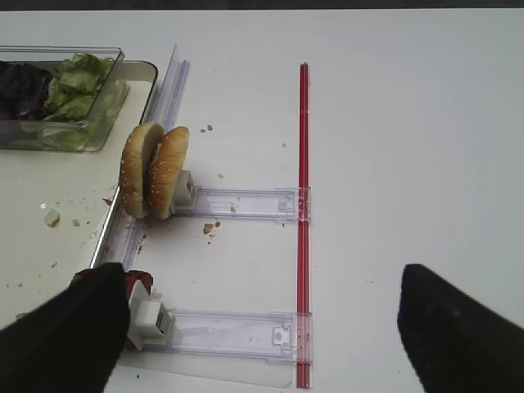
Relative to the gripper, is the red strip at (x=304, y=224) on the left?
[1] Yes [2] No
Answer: 2
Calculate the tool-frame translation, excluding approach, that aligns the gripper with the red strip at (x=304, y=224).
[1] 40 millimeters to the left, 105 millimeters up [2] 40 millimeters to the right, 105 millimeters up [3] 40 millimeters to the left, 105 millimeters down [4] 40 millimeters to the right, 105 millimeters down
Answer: 4
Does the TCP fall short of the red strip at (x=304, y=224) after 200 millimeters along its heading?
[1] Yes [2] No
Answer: 1
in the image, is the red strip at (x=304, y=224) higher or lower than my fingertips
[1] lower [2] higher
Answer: 2
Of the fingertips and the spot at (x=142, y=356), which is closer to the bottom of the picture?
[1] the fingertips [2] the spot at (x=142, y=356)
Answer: 2
